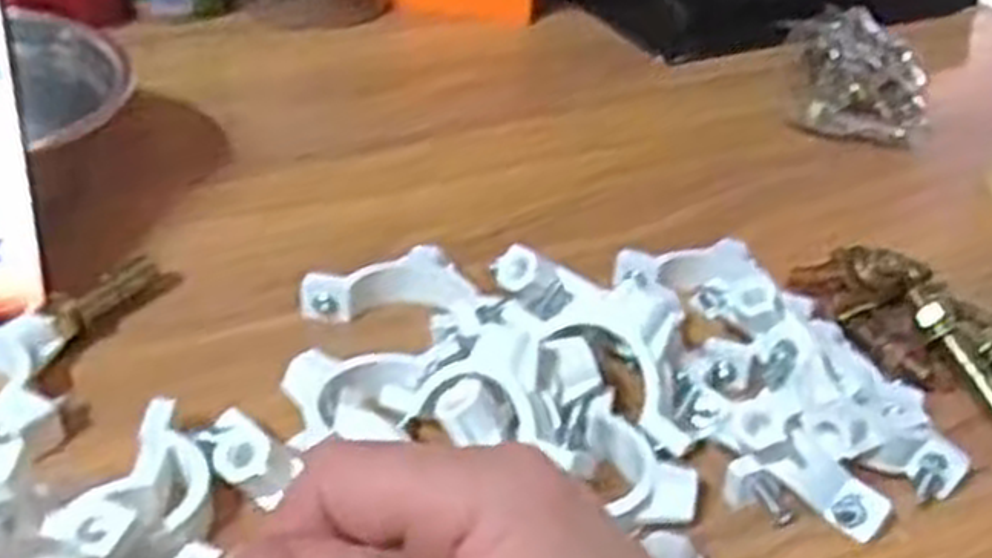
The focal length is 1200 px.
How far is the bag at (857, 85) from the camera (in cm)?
74.7
